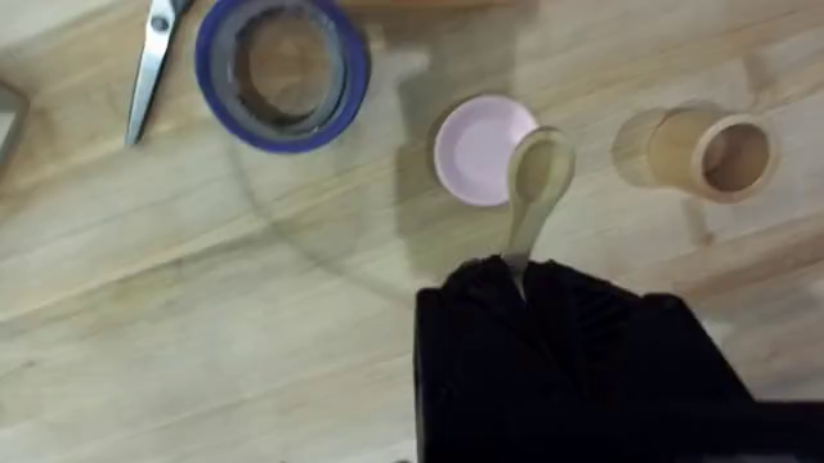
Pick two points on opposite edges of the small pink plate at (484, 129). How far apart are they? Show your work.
True size ≈ 7.9 cm
Opposite edges: (459, 199), (501, 96)
Size in the image = √((501 − 459)² + (199 − 96)²) = 111 px
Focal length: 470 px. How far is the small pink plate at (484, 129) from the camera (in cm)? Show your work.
Distance from the camera = focal length × true size / size in the image = 470 × 7.9 / 111 = 33.5 cm
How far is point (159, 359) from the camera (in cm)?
40.4
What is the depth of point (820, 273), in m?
0.387
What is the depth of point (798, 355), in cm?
40.9
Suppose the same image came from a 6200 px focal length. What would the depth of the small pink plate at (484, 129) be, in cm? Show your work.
Distance from the camera = focal length × true size / size in the image = 6200 × 7.9 / 111 = 441.3 cm
